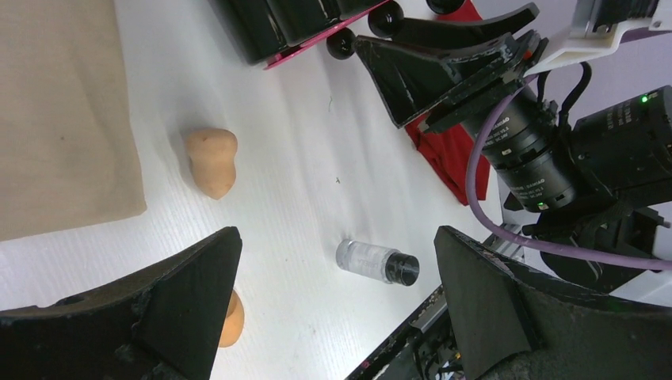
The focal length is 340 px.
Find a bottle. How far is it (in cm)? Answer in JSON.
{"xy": [369, 260], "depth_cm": 34.7}
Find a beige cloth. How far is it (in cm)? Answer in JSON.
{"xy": [70, 180], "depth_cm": 21.1}
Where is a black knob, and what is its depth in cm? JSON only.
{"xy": [386, 16], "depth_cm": 29.5}
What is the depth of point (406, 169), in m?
0.463
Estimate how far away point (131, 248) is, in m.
0.249
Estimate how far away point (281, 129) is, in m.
0.331
